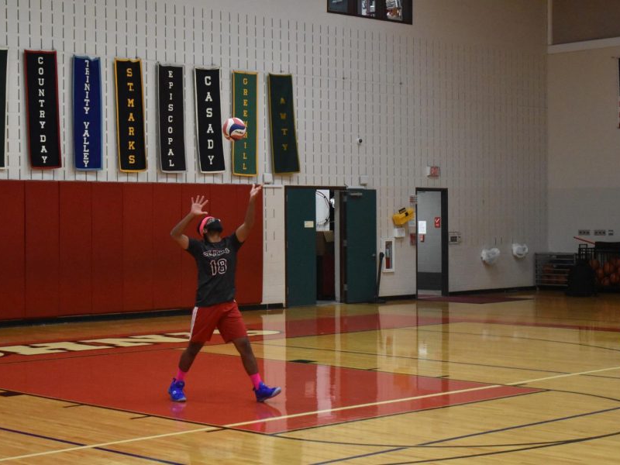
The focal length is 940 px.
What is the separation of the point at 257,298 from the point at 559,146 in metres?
13.0

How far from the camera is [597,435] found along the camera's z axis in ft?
28.8

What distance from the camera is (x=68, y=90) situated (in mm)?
20031

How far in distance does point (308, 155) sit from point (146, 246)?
5.27 meters

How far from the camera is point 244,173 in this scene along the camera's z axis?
22.9 metres

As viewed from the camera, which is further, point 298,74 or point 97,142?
point 298,74

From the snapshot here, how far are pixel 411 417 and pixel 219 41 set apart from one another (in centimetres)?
1475

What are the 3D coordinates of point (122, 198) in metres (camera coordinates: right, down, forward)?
(-4.12, -0.76, 20.72)

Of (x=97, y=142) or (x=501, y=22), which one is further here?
(x=501, y=22)

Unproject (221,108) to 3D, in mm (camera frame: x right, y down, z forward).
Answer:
(-2115, -2946, 22454)

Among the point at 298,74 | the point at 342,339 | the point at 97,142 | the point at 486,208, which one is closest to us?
the point at 342,339

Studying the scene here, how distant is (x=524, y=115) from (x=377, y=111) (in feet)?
22.0

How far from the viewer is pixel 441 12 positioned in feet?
91.4

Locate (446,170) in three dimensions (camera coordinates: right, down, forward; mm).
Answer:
(4046, -1846, 27973)

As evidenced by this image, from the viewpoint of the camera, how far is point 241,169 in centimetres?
2288

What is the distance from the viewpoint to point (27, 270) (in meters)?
19.3

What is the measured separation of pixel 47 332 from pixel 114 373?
20.0 ft

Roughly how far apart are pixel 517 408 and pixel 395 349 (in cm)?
542

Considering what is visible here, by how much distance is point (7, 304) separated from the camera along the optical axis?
62.4ft

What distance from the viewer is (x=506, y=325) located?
19.6m

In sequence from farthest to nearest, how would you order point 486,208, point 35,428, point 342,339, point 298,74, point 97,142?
point 486,208 > point 298,74 > point 97,142 > point 342,339 > point 35,428

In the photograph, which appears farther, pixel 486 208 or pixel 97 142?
pixel 486 208

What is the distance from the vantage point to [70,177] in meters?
20.0
